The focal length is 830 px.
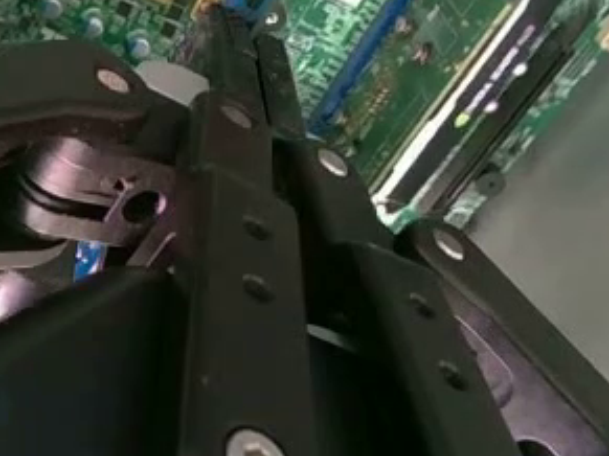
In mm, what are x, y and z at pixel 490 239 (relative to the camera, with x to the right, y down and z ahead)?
(74, 4, 355)

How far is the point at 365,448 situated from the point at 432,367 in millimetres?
11

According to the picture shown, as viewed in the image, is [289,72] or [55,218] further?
[289,72]

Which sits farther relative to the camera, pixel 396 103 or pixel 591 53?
pixel 591 53

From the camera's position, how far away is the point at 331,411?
90mm

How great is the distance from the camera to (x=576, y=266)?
304mm

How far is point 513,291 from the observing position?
126mm

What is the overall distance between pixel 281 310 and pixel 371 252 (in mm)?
24

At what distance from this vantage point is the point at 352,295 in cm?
10.4

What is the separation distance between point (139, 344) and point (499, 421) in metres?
0.037

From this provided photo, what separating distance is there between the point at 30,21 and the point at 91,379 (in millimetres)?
251

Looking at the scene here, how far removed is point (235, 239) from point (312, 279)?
0.074ft

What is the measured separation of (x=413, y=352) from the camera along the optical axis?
0.301 ft

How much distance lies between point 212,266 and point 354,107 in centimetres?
22.0

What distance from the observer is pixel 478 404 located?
9.0cm

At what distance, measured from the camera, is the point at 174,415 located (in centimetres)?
7.1

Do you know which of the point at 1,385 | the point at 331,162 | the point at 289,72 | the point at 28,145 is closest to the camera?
the point at 1,385

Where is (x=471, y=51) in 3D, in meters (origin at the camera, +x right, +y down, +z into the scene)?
(0.048, -0.051, 0.244)

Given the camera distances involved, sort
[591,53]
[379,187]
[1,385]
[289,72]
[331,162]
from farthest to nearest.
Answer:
[591,53]
[379,187]
[289,72]
[331,162]
[1,385]

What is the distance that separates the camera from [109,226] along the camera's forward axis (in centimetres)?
11.6

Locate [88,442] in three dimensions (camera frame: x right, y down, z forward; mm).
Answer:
(-18, 18, 70)

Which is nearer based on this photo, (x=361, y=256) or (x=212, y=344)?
(x=212, y=344)

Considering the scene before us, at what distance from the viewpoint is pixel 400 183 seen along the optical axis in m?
0.268
